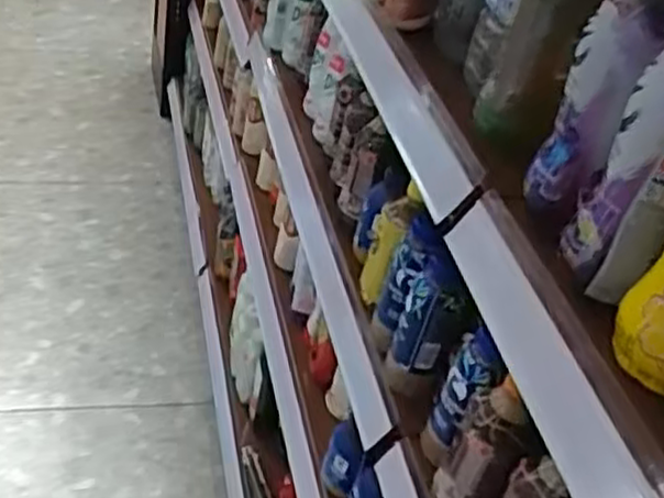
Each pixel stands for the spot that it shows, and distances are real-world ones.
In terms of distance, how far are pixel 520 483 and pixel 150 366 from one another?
1445mm

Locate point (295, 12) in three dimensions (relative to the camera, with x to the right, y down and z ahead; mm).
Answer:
(-66, -421, 1388)

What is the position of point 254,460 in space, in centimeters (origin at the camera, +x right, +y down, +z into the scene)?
(-15.7, 41.2, 158.4)

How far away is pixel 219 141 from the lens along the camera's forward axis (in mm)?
2184

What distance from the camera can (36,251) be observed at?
236.8 cm

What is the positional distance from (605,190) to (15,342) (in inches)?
70.87

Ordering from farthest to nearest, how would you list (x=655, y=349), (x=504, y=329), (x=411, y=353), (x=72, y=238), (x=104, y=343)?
(x=72, y=238), (x=104, y=343), (x=411, y=353), (x=504, y=329), (x=655, y=349)

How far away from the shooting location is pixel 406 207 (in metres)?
0.883

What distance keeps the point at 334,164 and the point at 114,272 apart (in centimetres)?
135.3

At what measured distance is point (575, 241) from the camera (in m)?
0.531

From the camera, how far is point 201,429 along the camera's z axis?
1.826 meters

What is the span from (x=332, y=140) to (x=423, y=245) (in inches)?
14.54

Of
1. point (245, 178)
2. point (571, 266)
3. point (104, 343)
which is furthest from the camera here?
point (104, 343)

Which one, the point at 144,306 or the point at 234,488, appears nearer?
the point at 234,488

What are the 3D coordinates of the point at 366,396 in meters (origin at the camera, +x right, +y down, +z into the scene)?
(0.051, 0.236, 1.323)

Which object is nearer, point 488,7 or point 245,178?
point 488,7

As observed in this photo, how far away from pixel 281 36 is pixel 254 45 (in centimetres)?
14.4

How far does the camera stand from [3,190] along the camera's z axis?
247.4 cm

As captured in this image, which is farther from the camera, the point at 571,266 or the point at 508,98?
the point at 508,98

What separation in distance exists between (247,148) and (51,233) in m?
0.884

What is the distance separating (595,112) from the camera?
528 millimetres

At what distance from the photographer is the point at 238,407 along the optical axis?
1.690 meters

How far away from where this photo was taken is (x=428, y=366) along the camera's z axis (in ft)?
2.740
